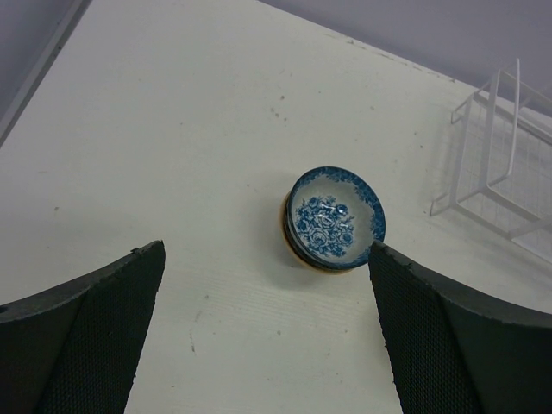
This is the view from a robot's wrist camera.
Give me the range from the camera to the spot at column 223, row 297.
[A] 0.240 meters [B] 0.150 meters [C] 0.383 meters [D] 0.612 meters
C
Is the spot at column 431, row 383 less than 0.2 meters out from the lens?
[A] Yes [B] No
A
